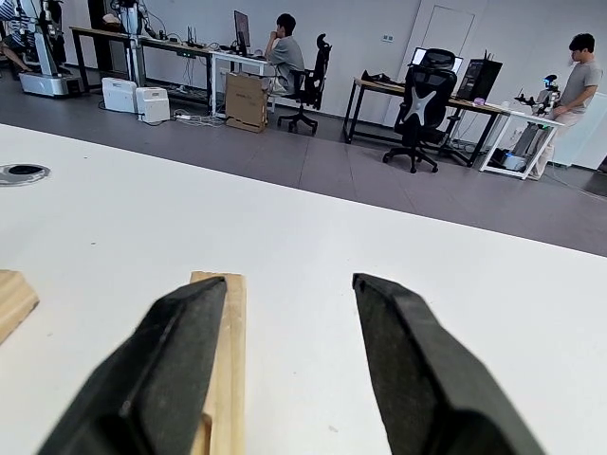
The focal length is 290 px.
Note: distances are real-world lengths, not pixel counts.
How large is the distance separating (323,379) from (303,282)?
8.5cm

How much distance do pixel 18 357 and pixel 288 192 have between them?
28.6 centimetres

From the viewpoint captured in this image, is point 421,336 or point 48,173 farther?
point 48,173

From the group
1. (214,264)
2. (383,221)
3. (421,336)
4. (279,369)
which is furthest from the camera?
(383,221)

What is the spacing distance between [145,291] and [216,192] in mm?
164

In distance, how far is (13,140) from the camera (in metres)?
0.367

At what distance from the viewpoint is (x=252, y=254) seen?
25.8 cm

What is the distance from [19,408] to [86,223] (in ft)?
0.556

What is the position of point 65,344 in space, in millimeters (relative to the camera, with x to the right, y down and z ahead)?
(-135, 54, 165)

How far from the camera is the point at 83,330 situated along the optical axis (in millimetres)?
174

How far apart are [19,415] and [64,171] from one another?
28.7 centimetres

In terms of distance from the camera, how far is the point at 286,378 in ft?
0.551

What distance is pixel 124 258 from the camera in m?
0.231

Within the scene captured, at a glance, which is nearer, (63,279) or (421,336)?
(421,336)

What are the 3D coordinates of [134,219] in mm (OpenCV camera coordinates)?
(-157, -29, 273)

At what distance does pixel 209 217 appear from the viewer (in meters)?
0.296

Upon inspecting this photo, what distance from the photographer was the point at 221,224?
11.43 inches

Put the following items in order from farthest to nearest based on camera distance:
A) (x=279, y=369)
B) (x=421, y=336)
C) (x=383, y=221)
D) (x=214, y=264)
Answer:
(x=383, y=221), (x=214, y=264), (x=279, y=369), (x=421, y=336)

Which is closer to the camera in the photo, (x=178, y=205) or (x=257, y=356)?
(x=257, y=356)

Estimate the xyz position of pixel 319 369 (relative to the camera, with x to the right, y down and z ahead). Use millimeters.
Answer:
(12, 73, 176)

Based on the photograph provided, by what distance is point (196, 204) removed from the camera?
312 mm

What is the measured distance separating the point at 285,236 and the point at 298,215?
0.154 feet

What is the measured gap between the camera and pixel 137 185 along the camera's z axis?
1.060 feet
